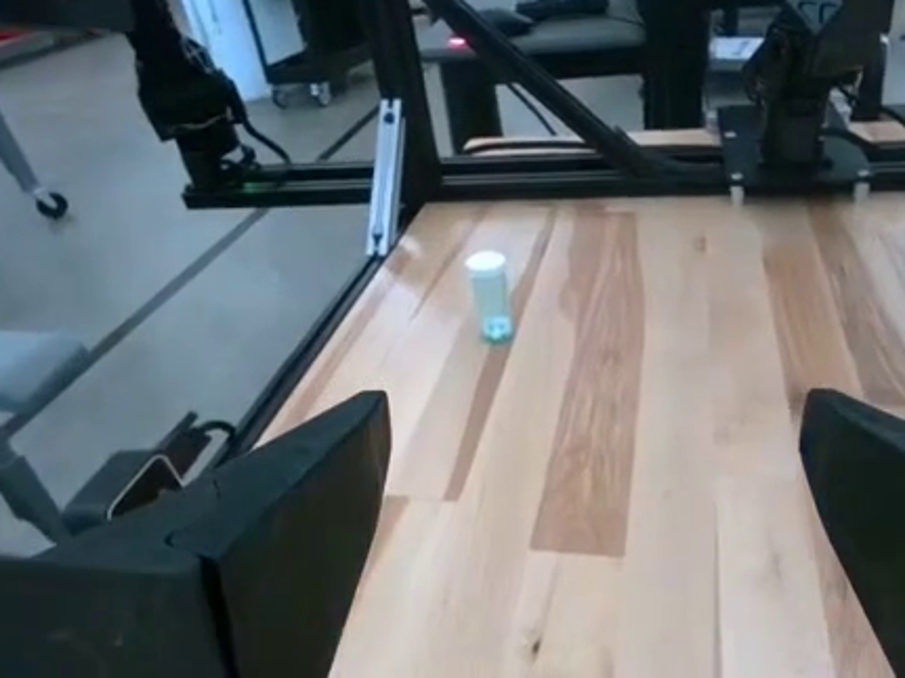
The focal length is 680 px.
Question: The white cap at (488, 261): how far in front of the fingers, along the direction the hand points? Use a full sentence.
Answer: The gripper's remaining advance to be level with the white cap at (488, 261) is 13.5 in.

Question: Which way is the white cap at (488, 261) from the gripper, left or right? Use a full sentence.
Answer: From the hand's current position, the white cap at (488, 261) is to the left.

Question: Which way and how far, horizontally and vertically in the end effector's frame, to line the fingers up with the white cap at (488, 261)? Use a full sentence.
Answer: To center the white cap at (488, 261) on the tool axis, the gripper moves 1.7 in to the left and 3.1 in down.

